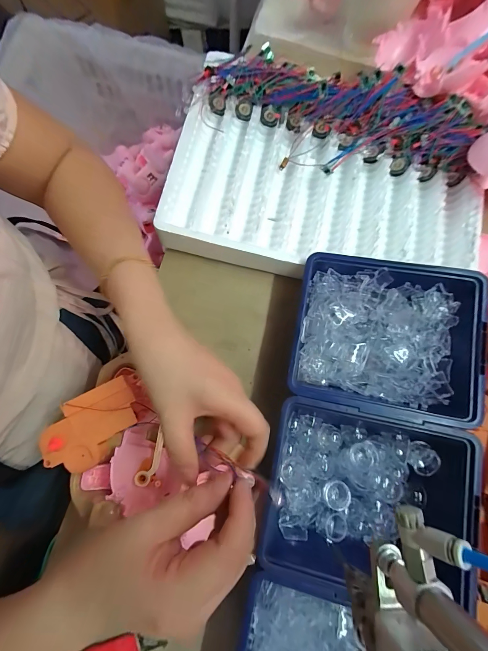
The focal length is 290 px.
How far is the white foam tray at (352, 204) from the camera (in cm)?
33.1
